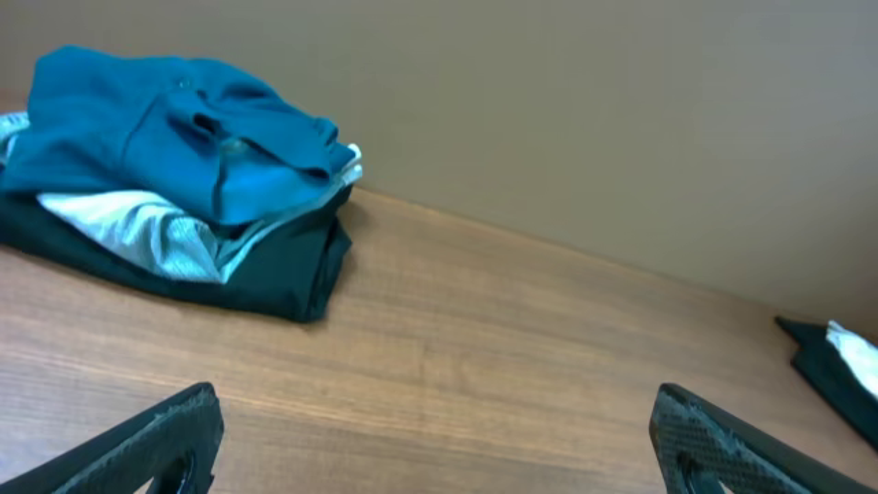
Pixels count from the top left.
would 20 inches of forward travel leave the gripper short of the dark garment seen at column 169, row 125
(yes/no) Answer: no
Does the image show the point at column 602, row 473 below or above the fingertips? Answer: below
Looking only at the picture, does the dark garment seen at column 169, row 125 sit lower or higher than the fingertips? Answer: higher
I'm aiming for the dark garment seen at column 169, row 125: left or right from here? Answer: left
